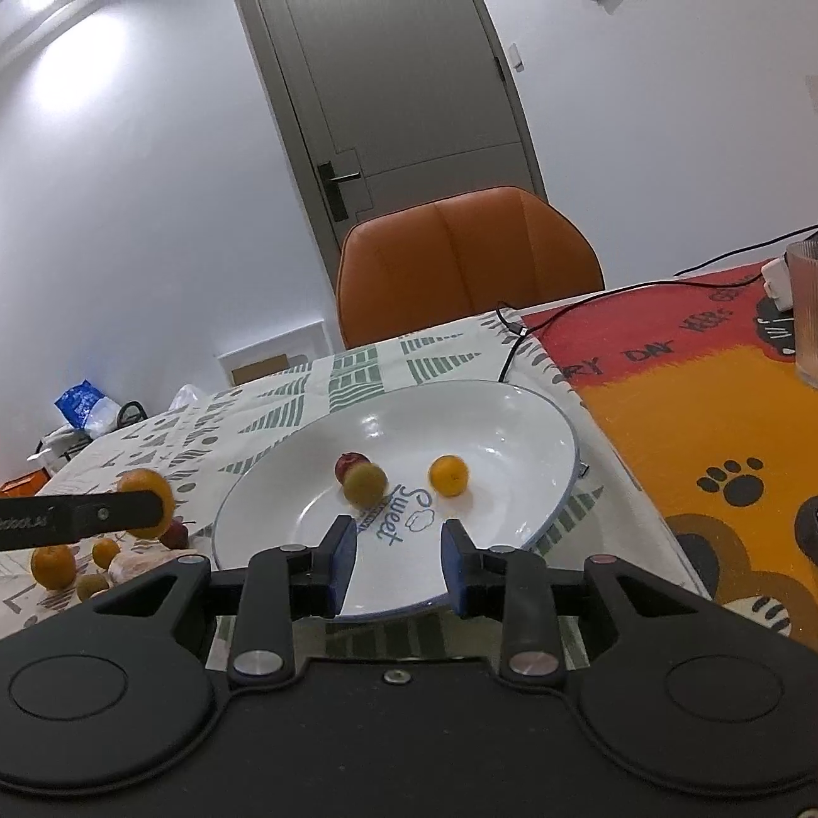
estimated depth of the plate (cm):
26.8
the smaller smooth orange fruit at (448, 472) width, estimated (cm):
2.2
the dull yellow-green fruit at (364, 487) est. width (cm):
2.6
